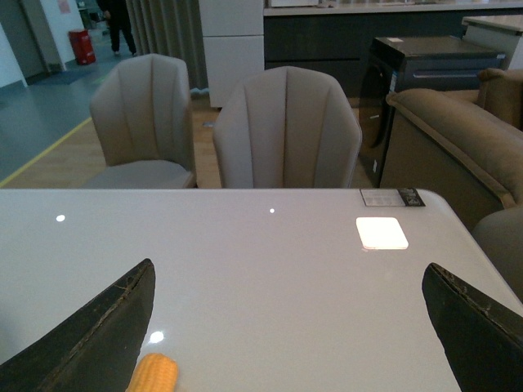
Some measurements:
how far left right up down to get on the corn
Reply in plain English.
To aim the arm at the corn, jog it 13.7 centimetres to the left and 31.0 centimetres down.
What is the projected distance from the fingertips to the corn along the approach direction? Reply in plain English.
The gripper's remaining advance to be level with the corn is 15.8 centimetres.
